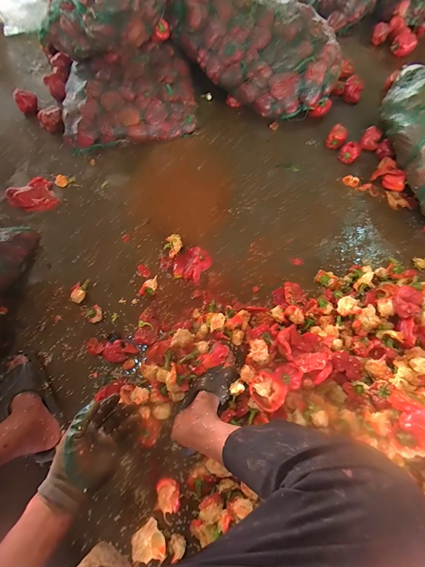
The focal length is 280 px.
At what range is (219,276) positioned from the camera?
0.913m

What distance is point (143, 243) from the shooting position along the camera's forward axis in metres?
0.984

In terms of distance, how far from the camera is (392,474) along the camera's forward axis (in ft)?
1.050

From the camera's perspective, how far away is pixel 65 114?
1.166 m

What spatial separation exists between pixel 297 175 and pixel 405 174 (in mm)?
370

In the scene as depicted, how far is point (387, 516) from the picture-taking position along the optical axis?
0.307 metres

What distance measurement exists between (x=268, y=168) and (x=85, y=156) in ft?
2.552

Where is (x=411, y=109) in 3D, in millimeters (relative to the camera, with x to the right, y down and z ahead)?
(723, -631, 1030)

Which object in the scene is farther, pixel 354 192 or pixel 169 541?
pixel 354 192

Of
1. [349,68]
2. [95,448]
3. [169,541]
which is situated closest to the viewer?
[95,448]

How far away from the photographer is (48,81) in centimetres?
136.7

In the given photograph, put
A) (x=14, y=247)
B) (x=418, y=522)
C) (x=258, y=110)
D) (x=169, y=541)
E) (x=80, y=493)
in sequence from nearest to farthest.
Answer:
(x=418, y=522) → (x=80, y=493) → (x=169, y=541) → (x=14, y=247) → (x=258, y=110)

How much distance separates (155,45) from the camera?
51.50 inches

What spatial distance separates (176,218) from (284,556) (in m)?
0.924

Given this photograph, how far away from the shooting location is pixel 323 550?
318 mm

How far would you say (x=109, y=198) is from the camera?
3.549 feet

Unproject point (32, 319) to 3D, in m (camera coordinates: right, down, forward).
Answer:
(-0.531, 0.105, 0.839)

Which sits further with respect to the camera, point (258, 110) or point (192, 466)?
point (258, 110)

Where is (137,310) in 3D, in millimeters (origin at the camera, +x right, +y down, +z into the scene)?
(-230, 84, 867)

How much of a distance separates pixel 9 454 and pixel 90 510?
0.229 m

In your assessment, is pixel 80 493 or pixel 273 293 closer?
pixel 80 493

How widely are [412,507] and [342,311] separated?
552 millimetres

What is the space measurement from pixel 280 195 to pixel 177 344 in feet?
2.206
